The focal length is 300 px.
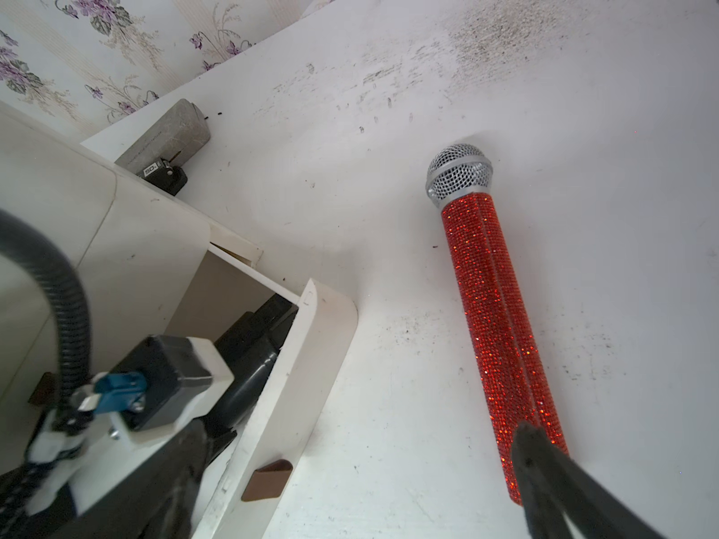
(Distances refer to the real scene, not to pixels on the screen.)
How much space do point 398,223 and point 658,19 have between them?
0.855 feet

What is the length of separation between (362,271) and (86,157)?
0.209 metres

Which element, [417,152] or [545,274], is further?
[417,152]

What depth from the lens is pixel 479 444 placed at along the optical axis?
0.713ft

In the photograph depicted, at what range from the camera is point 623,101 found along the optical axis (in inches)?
9.60

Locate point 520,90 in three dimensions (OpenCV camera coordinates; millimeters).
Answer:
(147, -153, 278)

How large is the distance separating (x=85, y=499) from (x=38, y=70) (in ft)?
2.209

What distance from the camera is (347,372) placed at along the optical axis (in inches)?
10.41

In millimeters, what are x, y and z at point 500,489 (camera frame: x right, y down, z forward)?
(95, 138, 206)

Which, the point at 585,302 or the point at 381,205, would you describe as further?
the point at 381,205

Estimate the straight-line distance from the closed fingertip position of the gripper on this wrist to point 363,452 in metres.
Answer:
0.170

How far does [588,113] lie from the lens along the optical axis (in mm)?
252

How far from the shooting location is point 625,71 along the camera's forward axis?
9.84 inches

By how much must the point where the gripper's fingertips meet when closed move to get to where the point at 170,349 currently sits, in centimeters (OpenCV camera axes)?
(-9.2, -1.4, 5.1)

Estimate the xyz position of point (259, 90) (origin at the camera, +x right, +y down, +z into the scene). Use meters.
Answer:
(-0.137, -0.231, 0.412)

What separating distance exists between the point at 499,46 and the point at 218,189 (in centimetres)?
34.8

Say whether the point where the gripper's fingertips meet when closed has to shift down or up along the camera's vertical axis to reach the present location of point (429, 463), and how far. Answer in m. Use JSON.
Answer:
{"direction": "down", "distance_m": 0.083}

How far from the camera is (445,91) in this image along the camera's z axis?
12.04 inches

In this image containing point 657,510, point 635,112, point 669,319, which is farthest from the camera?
point 635,112

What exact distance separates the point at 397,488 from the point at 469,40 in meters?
0.393

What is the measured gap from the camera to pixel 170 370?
0.139 m

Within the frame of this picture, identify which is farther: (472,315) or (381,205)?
(381,205)

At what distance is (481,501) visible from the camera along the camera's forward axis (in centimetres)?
20.8

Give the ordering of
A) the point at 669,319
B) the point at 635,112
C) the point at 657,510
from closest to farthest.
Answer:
the point at 657,510 → the point at 669,319 → the point at 635,112

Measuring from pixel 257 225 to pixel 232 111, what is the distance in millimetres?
188

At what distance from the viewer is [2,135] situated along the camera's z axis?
14.5cm

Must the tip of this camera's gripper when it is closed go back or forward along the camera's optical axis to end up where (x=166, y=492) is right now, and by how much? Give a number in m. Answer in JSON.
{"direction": "back", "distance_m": 0.019}
